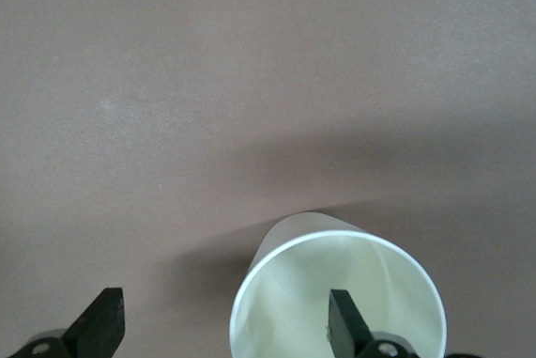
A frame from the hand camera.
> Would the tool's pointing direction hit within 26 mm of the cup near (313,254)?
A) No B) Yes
A)
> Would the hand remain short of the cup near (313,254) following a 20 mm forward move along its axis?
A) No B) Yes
B)
